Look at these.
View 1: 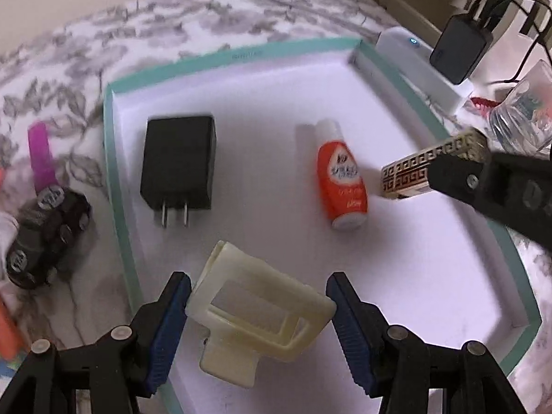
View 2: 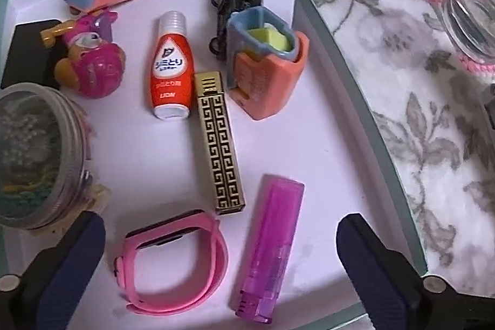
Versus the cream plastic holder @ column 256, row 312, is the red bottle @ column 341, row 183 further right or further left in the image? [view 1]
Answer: Right.
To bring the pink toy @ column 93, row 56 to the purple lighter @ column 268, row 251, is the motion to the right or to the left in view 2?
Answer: Right.
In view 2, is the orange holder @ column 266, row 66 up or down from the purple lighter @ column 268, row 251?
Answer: Up.
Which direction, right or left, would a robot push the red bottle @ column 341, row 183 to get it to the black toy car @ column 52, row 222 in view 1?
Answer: Left.
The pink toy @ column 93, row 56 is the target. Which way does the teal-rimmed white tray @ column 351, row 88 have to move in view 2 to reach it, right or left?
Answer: Left.
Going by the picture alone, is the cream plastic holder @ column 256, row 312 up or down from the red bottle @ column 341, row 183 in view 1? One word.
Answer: Down.
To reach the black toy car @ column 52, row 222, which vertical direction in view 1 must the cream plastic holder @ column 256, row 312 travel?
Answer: Up.
